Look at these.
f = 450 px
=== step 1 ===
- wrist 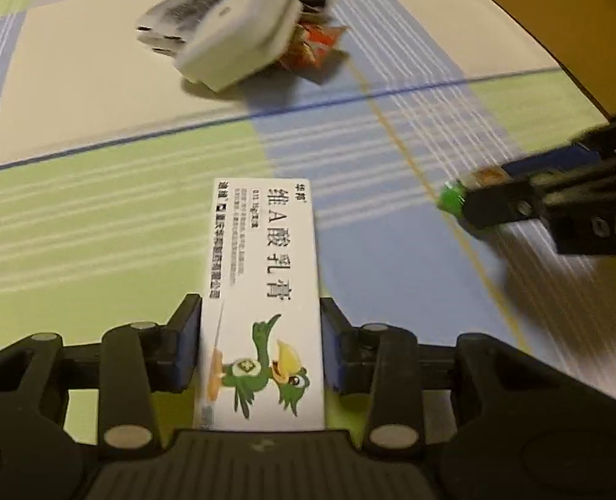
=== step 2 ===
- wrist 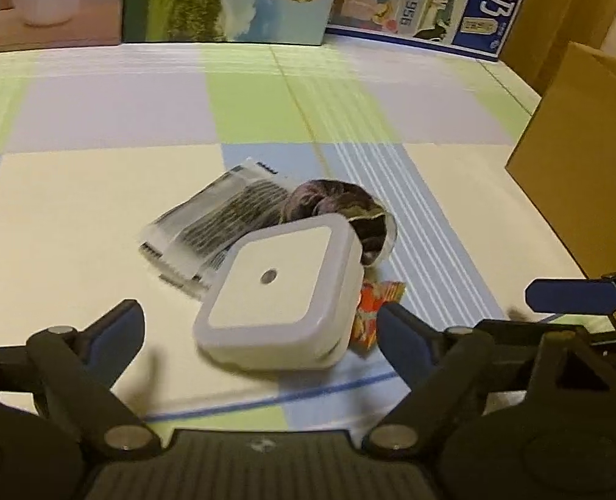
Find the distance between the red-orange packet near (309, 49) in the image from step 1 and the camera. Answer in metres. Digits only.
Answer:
0.233
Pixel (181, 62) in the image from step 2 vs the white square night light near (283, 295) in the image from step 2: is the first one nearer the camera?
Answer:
no
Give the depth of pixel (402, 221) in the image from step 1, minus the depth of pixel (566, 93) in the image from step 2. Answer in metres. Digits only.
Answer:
-0.086
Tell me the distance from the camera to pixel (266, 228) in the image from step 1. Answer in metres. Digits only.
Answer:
0.161
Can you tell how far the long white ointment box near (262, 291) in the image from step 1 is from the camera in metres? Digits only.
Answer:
0.147
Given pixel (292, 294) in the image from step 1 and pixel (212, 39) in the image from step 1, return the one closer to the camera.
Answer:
pixel (292, 294) in the image from step 1
